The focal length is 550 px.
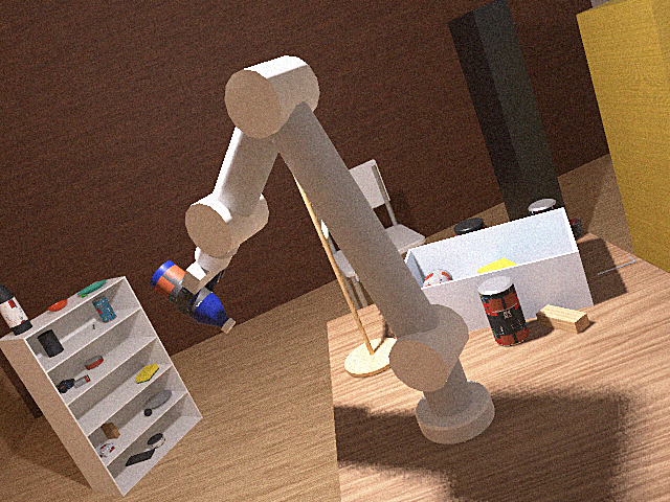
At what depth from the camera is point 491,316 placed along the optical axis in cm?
103.9

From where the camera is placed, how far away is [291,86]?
2.510 feet

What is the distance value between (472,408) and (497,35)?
217.1 cm

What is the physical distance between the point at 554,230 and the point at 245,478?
163.3 centimetres

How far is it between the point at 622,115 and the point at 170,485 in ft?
8.235

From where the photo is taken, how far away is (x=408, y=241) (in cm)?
272.8

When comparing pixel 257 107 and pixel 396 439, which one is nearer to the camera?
pixel 257 107

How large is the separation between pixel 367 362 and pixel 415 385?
1.066 ft

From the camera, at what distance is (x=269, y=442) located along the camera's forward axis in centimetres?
241.2

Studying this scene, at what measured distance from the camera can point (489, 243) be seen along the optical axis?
1335 millimetres

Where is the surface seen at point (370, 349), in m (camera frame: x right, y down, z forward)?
(0.076, 0.216, 1.192)

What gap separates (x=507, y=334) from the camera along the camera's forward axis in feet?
3.403

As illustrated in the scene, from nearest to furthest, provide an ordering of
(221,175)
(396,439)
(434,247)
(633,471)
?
(633,471) < (221,175) < (396,439) < (434,247)

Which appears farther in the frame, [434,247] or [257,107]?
[434,247]

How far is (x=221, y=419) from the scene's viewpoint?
2.766m

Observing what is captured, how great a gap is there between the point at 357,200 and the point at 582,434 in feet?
1.526

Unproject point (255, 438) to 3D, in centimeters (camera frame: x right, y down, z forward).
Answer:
(-35.9, 85.4, 248.5)

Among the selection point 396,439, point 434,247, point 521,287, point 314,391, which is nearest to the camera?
point 396,439

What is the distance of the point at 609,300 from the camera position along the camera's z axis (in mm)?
1061

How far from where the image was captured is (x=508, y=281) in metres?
1.025

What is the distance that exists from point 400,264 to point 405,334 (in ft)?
0.356

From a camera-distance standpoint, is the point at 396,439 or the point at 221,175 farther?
the point at 396,439

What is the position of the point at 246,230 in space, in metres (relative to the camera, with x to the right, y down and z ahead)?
(-0.147, -0.034, 0.912)
